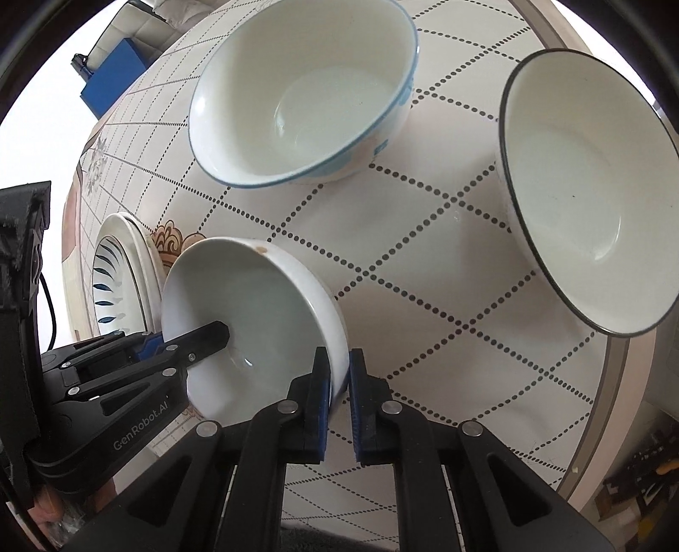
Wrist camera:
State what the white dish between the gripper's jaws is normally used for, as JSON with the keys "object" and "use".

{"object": "bowl", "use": "holding or serving food"}

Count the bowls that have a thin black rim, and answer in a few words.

One bowl

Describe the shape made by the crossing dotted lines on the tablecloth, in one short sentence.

The crossing dotted lines form diamond shapes.

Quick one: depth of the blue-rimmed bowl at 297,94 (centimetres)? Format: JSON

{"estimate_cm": 14.1}

